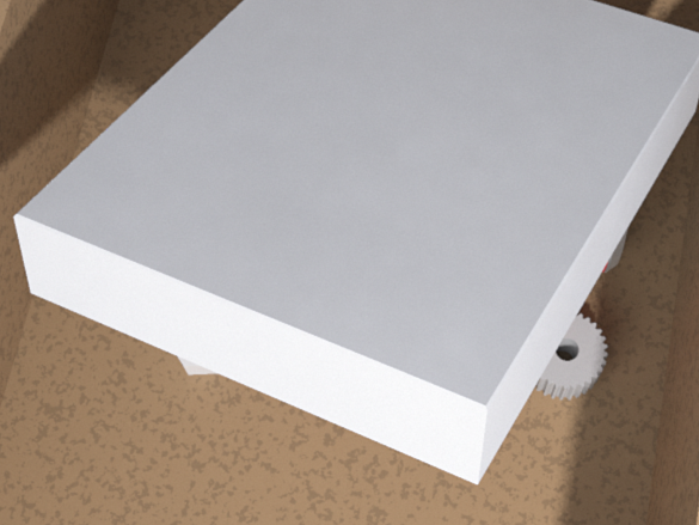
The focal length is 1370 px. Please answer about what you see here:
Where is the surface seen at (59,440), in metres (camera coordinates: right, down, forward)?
(-0.123, 0.076, 0.586)

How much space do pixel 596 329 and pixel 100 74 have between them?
0.847 ft

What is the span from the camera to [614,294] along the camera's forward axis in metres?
0.599

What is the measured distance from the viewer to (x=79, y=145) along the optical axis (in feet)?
2.081

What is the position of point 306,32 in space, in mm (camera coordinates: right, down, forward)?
(-16, -84, 508)

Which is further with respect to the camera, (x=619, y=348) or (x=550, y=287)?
(x=619, y=348)

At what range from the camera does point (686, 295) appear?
1.855 feet

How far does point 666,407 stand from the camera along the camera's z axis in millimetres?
567

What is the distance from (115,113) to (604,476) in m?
0.275

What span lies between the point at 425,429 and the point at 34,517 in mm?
239

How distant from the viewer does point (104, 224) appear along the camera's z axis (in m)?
0.434

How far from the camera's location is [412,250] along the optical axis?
1.400ft

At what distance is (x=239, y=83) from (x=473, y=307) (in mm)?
132

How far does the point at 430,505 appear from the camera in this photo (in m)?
0.570

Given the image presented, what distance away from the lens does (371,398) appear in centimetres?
40.6

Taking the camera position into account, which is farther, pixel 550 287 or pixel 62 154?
pixel 62 154
